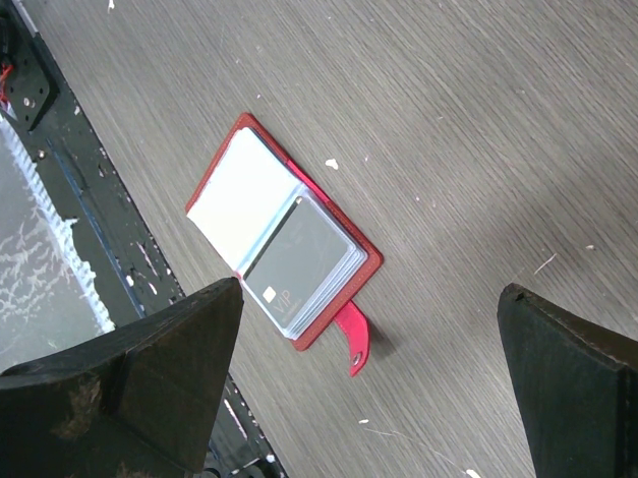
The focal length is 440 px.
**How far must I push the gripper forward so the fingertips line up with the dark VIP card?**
Roughly 11.0 cm ahead of the tips.

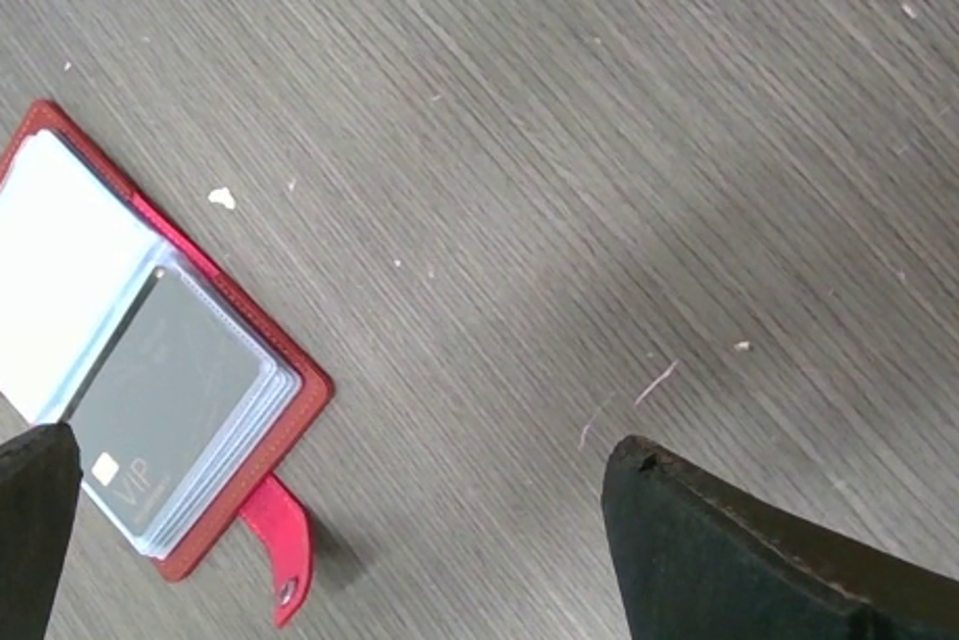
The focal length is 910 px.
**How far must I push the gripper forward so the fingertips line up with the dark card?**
Roughly 10.8 cm ahead of the tips.

